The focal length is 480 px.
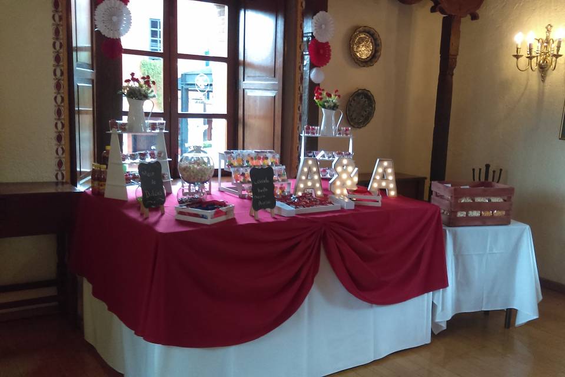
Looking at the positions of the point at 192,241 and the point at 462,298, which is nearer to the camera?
the point at 192,241

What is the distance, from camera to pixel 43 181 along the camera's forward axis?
3.41m

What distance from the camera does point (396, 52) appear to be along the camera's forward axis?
16.4 ft

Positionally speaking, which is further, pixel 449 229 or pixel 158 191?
pixel 449 229

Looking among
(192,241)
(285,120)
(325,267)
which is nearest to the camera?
(192,241)

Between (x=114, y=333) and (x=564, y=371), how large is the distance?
2666 millimetres

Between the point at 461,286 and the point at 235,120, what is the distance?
2.40 meters

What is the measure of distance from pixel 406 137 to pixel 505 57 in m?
1.22

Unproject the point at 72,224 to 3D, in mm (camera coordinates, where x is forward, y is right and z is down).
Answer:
(3129, -1359, 234)

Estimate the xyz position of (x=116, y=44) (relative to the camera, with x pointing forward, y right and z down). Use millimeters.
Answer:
(3125, -1073, -928)

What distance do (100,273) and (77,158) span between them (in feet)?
3.57

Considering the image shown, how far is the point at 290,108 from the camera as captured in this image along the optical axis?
4234mm

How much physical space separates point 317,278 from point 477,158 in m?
2.96

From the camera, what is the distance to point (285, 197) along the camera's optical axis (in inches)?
120

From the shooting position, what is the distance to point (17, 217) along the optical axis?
2.96m

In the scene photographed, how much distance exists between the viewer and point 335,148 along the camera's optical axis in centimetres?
478

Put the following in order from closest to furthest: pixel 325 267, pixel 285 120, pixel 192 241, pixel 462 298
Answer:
pixel 192 241 < pixel 325 267 < pixel 462 298 < pixel 285 120

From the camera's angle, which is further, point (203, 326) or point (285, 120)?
point (285, 120)

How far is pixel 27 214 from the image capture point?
2986mm

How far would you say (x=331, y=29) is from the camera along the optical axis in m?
3.77

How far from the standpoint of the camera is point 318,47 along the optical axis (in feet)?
12.3

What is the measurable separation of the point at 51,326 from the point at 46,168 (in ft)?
3.58

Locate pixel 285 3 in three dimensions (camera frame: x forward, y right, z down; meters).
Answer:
(4.17, 0.03, -1.59)
